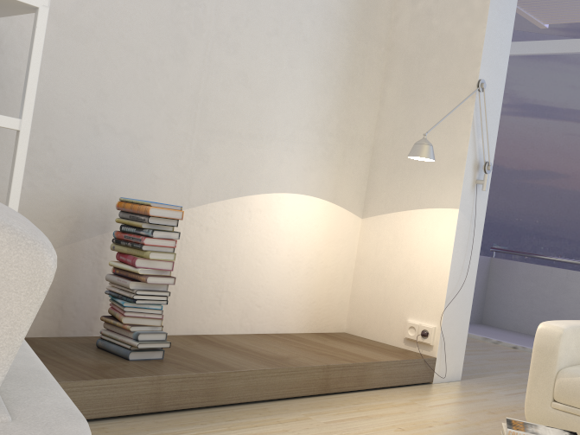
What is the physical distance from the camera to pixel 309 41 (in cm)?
465

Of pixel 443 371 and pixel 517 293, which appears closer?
pixel 443 371

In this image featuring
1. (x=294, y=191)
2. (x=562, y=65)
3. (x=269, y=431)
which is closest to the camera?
(x=269, y=431)

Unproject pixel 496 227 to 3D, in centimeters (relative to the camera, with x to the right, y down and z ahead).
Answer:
(294, 13, 1113)

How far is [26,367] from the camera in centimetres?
123

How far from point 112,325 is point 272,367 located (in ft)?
2.57

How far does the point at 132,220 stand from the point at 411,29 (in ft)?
8.58

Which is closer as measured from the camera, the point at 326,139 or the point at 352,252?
the point at 326,139

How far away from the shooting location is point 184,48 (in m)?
3.92

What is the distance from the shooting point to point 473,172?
487 cm

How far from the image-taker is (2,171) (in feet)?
10.7

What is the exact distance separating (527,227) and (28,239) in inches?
425

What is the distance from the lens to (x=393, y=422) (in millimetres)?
3666

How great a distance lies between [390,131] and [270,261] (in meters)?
1.28

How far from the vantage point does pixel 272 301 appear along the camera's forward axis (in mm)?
4662

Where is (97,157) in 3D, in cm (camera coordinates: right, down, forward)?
(-92, -28, 360)

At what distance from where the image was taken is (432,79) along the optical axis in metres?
5.00

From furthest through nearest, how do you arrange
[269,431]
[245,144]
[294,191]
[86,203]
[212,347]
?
[294,191]
[245,144]
[212,347]
[86,203]
[269,431]

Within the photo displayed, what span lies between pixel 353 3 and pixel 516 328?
472cm

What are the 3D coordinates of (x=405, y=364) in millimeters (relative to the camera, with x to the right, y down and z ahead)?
(672, 855, 4527)

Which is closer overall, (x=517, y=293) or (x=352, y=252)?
(x=352, y=252)

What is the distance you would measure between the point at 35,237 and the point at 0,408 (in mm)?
228

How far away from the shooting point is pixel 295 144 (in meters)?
4.66
